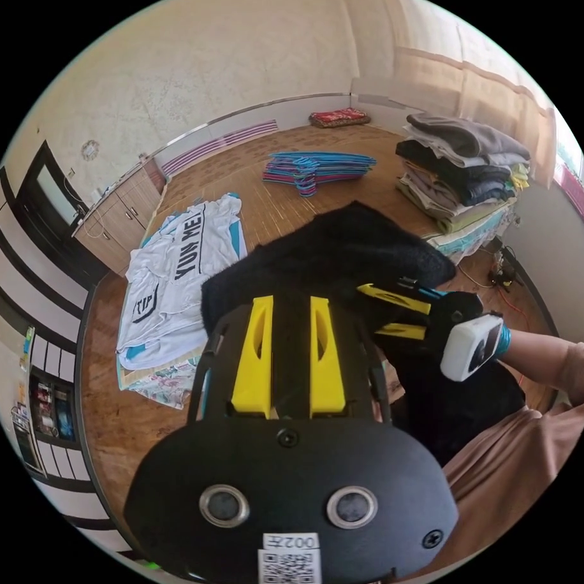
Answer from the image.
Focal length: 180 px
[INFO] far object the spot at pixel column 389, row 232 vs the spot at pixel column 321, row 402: The spot at pixel column 389, row 232
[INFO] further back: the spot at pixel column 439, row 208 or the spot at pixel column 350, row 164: The spot at pixel column 350, row 164
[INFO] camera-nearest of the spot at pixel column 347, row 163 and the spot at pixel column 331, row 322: The spot at pixel column 331, row 322
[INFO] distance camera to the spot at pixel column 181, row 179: 126.0 centimeters
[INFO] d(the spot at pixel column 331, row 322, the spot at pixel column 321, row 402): 4.4 centimeters
